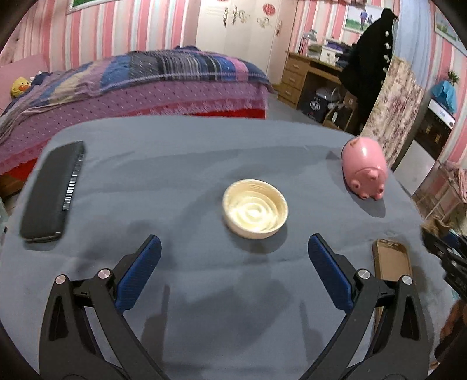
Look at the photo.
how wide the cream bowl at (x=254, y=208) is? Answer in a sentence.
Answer:
It measures about 62 mm.
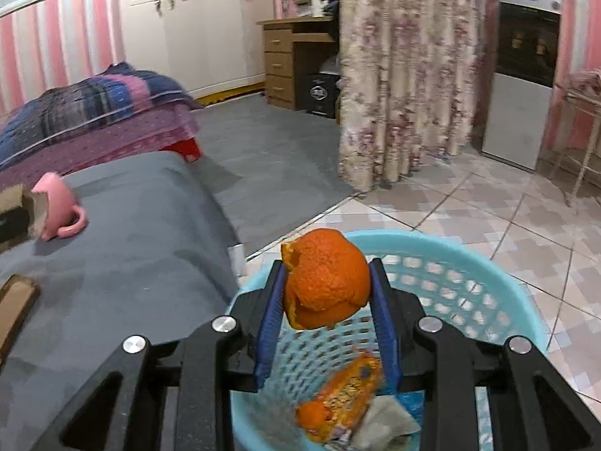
how wide the orange peel at (x=327, y=279) is? Answer in a sentence.
Answer:
It measures about 30 mm.
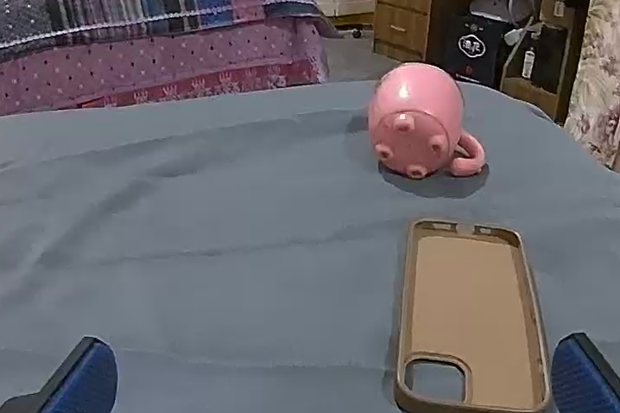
how wide the pink mug at (x=416, y=130) is? Answer in a sentence.
Answer:
It measures about 77 mm.
